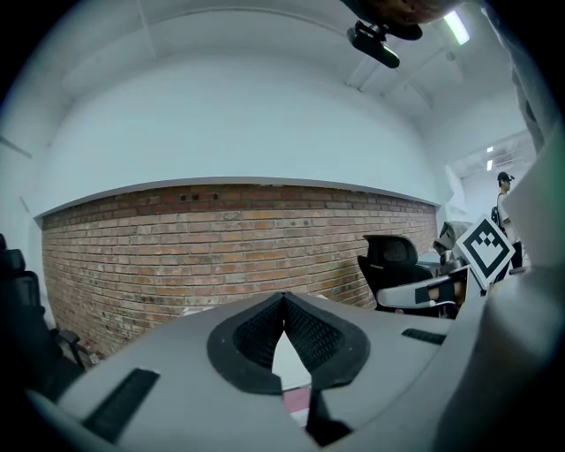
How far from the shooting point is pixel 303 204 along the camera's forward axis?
828 millimetres

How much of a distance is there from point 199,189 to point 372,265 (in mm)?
1045

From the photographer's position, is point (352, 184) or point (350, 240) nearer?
point (352, 184)

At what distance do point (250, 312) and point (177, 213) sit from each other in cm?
80.2

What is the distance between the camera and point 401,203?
1159mm

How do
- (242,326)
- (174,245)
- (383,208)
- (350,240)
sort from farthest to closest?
(383,208), (350,240), (174,245), (242,326)

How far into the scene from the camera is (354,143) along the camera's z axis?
33.82 inches

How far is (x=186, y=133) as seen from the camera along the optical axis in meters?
0.546

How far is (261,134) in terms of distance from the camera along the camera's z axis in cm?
66.0

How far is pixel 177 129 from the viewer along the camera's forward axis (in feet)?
1.742

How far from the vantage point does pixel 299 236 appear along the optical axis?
0.799m

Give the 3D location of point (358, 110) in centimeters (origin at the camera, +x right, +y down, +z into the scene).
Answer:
(75.3, -114.1, 96.0)

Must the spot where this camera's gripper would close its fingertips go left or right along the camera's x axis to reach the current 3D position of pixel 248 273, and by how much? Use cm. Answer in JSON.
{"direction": "left", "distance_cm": 19.5}

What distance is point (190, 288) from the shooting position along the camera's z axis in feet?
1.971

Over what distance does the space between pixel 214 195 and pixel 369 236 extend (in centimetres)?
87.9

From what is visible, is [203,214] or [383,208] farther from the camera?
[383,208]

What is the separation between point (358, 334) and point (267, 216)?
2.402 ft

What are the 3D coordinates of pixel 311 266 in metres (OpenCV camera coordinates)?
(0.178, 0.249, 0.797)

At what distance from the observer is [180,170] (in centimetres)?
52.9

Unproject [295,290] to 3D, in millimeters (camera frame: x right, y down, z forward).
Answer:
(77, 390, 752)

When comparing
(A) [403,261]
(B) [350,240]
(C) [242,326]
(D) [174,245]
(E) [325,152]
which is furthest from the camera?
(B) [350,240]

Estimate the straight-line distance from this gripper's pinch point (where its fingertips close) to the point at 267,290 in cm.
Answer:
68.5

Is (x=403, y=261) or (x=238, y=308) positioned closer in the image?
(x=238, y=308)

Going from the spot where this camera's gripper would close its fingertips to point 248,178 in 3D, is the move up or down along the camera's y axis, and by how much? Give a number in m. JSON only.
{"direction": "up", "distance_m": 0.294}

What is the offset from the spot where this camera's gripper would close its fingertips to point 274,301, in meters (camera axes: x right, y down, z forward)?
(-0.014, 0.002, -0.020)

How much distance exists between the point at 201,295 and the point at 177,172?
2.127ft

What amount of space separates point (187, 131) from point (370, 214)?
4.554 ft
